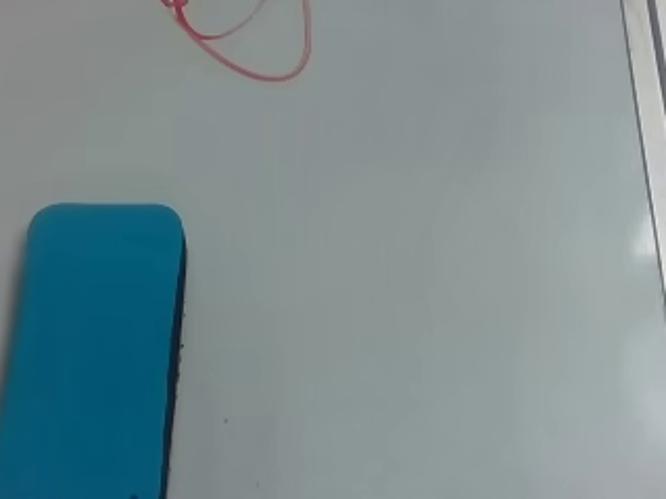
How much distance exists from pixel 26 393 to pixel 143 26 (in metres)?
0.18

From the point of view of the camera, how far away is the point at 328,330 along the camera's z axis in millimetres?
436

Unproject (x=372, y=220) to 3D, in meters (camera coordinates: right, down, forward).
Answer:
(0.015, -0.011, 0.464)

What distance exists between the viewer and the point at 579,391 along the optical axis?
0.42 meters

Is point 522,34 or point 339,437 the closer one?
point 339,437

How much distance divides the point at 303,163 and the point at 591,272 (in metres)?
0.12

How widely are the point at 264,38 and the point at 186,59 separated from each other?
0.03 m

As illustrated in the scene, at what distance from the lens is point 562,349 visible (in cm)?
43.5

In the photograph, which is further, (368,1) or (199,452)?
(368,1)

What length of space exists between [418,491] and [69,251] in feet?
0.47

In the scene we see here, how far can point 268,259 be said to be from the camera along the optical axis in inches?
17.78

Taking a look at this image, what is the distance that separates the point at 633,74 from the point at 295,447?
0.22 metres

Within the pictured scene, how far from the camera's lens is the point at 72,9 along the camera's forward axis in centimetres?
51.8

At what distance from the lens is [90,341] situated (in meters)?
0.41

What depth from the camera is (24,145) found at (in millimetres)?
476

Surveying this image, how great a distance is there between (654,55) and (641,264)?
11.2 cm

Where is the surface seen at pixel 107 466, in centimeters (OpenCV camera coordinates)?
(-6.9, 6.6, 38.6)

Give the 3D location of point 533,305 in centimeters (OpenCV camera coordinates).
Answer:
(7.1, 2.0, 44.5)

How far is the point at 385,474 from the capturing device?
15.95 inches

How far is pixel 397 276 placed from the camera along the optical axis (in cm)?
45.0
